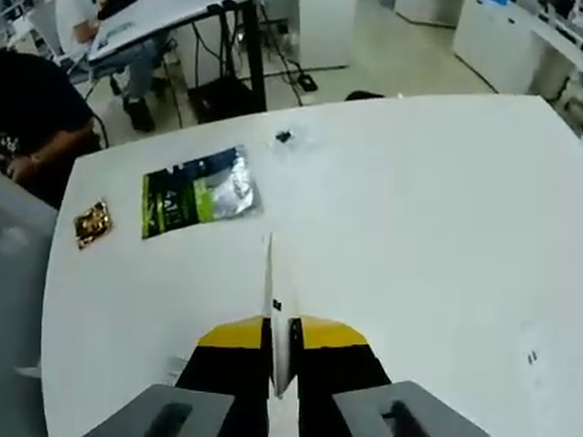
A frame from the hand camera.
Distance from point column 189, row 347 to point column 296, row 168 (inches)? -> My estimate is 10.3 inches.
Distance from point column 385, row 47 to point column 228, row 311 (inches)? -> My estimate is 105.4 inches.
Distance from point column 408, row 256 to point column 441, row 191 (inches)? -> My estimate is 4.8 inches.
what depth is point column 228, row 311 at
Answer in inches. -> About 11.0 inches.
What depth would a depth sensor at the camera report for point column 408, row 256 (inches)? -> About 12.2 inches from the camera.
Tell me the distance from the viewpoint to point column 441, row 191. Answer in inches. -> Around 14.1 inches.
